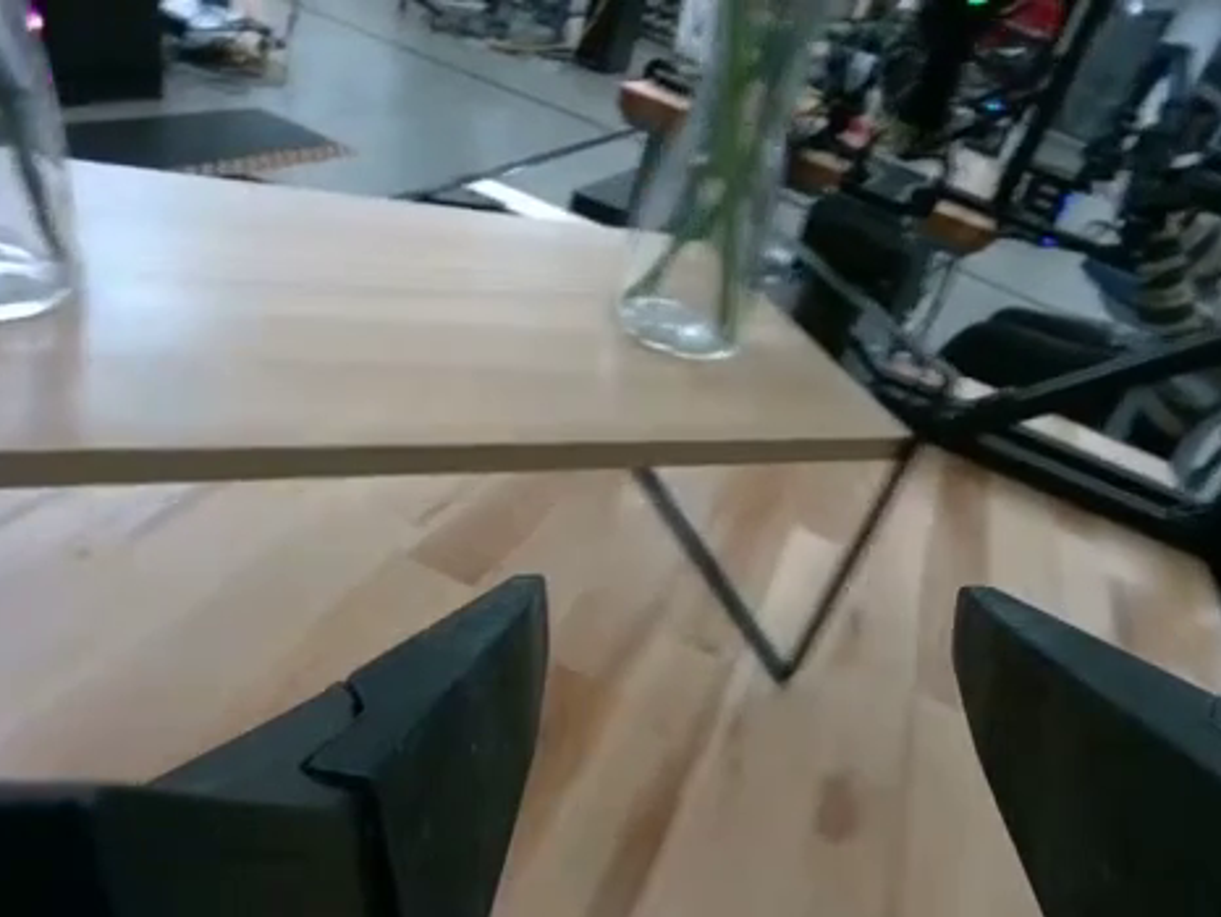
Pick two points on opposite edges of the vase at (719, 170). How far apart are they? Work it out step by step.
Real size ≈ 4.7 cm
Edge pixels: (662, 157), (780, 185)
Size in pixels = √((780 - 662)² + (185 - 157)²) = 121 px
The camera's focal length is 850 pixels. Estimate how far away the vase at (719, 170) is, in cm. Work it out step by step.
Distance from the camera = focal length × real size / size in pixels = 850 × 4.7 / 121 = 33.0 cm
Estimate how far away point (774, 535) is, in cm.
53.2
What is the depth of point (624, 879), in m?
0.317
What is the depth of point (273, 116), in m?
3.166
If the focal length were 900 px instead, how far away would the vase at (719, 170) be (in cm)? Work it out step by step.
Distance from the camera = focal length × real size / size in pixels = 900 × 4.7 / 121 = 35.0 cm
